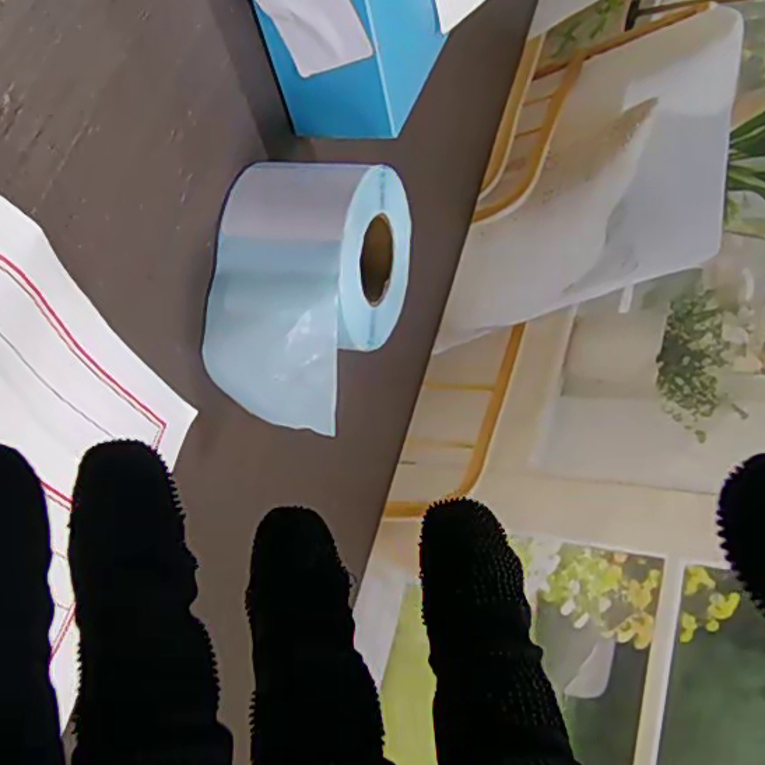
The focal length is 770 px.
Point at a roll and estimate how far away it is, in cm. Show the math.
Pixel: (308, 269)
Edge pixels: (285, 426), (327, 164)
Size in pixels = √((327 − 285)² + (426 − 164)²) = 265 px
True size ≈ 12.1 cm
Distance = focal length × true size ÷ size in pixels = 770 × 12.1 ÷ 265 = 35.2 cm
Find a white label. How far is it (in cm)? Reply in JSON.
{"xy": [308, 3], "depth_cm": 33.8}
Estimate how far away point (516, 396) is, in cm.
57.6
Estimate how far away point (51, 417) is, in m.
0.27
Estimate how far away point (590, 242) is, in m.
0.60
